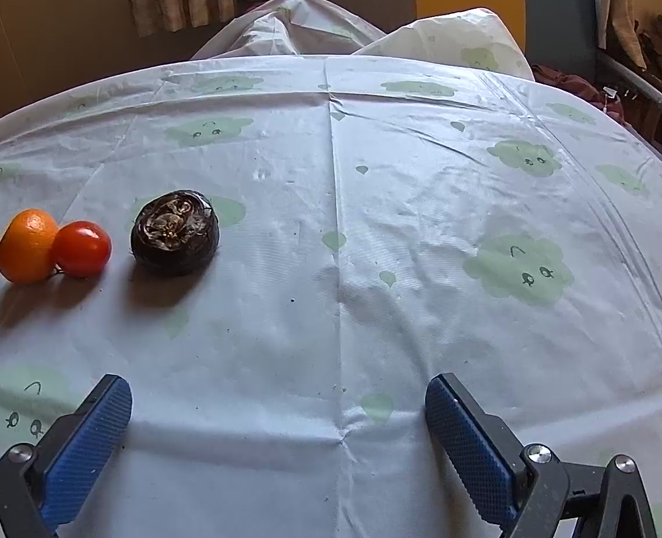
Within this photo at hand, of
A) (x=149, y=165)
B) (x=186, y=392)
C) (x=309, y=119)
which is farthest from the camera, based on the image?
(x=309, y=119)

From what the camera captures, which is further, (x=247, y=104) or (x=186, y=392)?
(x=247, y=104)

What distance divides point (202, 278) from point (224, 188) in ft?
0.216

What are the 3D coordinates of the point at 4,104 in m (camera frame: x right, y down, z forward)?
(-1.363, -0.735, 0.928)

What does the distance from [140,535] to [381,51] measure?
0.591 meters

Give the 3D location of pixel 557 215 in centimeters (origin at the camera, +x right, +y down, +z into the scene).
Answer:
(13.9, -3.2, 18.5)

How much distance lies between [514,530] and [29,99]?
67.48 inches

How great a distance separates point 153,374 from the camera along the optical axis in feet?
0.377

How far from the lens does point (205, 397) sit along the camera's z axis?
11.1cm

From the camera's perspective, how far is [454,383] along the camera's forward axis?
0.338 ft

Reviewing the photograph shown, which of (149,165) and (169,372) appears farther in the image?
(149,165)

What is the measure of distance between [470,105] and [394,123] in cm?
9.4

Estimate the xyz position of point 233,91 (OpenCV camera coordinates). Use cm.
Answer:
(-8.2, -15.9, 28.3)

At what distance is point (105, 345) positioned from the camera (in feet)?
0.399

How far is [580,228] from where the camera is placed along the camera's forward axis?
0.586 ft

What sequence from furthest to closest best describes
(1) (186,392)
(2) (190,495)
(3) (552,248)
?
(3) (552,248) > (1) (186,392) > (2) (190,495)

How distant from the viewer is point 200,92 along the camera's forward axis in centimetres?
28.7

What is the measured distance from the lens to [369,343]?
128 mm

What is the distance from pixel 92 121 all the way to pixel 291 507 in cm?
34.8

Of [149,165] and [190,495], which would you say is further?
[149,165]

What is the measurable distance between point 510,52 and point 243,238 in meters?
0.544

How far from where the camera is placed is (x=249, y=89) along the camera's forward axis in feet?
0.934

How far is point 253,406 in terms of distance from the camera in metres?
0.110
